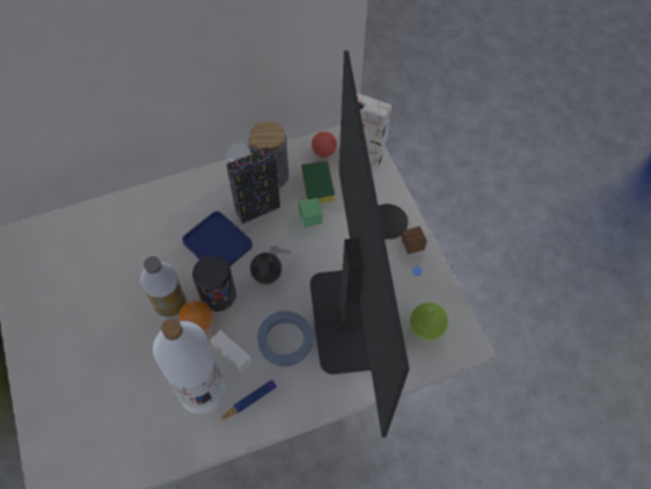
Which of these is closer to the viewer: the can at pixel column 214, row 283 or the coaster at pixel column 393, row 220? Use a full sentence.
Between the coaster at pixel column 393, row 220 and the can at pixel column 214, row 283, the nearer to the camera turns out to be the can.

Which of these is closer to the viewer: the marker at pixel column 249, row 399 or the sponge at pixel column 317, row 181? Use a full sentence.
Between the sponge at pixel column 317, row 181 and the marker at pixel column 249, row 399, the nearer to the camera turns out to be the marker.

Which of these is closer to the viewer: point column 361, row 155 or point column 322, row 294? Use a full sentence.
Between point column 322, row 294 and point column 361, row 155, the nearer to the camera turns out to be point column 361, row 155.

